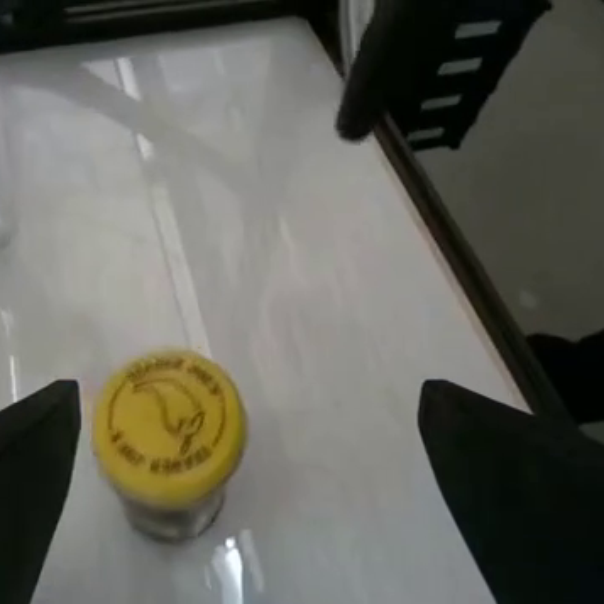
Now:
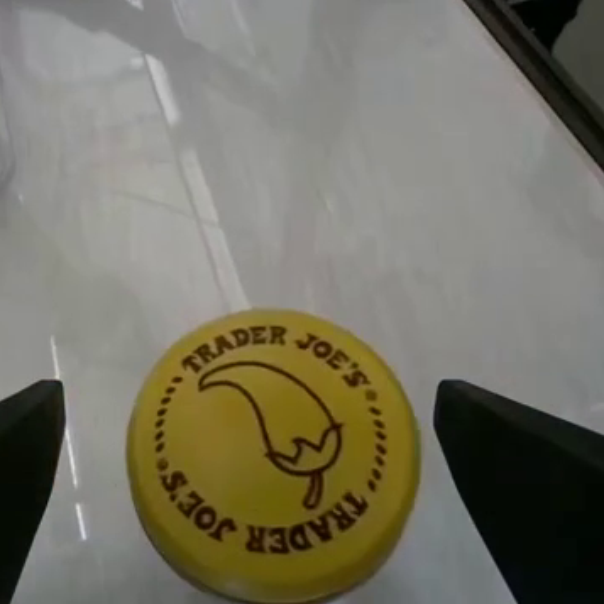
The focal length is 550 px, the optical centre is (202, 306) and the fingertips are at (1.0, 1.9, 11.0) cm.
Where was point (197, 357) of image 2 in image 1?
[135, 373]
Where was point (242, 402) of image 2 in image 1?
[155, 399]
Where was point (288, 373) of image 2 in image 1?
[181, 385]
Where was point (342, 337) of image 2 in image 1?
[213, 368]
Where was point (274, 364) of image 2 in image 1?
[174, 380]
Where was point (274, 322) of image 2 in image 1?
[178, 356]
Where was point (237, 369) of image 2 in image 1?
[155, 382]
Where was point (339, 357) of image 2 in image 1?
[209, 379]
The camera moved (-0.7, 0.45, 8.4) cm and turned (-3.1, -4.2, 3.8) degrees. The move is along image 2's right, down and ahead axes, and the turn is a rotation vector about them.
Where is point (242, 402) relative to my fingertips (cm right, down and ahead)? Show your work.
Same point in image 1: (155, 399)
Lens distortion: small
With the camera's turn undone = (155, 399) rotated by (3.1, 4.2, -3.8) degrees = (201, 370)
Shift in x = 201 − 242 = -41 px
Pixels from centre = 201 − 202 = -1 px
Depth = (focal length × move right − pixels from centre × move ahead) / shift = (550 × (-0.7) − (-1) × 8.4) / (-41) = (-385 − (-8.4)) / (-41) = -376.6 / (-41) = 9.2 cm
Right of the camera = (x − centre x) × depth / focal length = (242 − 202) × 9.2 / 550 = 0.7 cm
Down from the camera = (y − centre y) × depth / focal length = (402 − 306) × 9.2 / 550 = 1.6 cm
From the fingertips = (right, down, depth) − fingertips = (0.7, 1.6, 9.2) − (1.0, 1.9, 11.0) = (-0.3, -0.3, -1.8) cm
If I closed now, would that point be between the fingertips? yes
